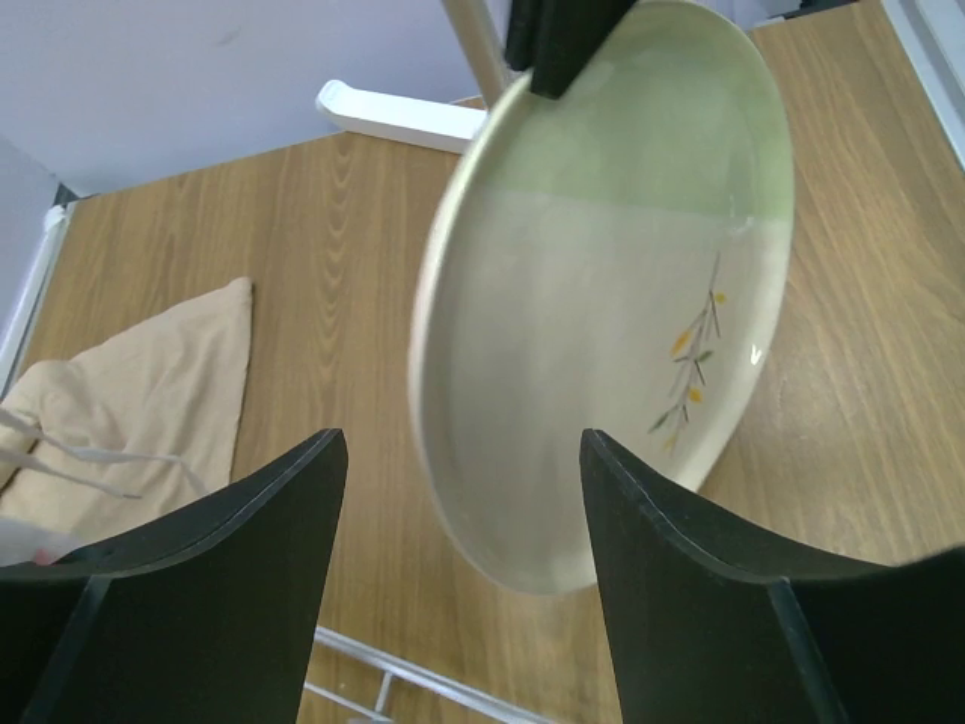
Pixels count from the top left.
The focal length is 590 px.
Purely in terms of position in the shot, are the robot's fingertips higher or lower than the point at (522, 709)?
Higher.

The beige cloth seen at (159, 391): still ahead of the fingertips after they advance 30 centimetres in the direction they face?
No.

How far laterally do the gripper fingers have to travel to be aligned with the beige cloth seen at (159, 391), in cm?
Left 23.1 centimetres.

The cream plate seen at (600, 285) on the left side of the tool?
No.

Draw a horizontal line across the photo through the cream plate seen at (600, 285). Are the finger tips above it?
No.

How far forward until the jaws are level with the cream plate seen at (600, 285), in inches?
~2.5 inches.

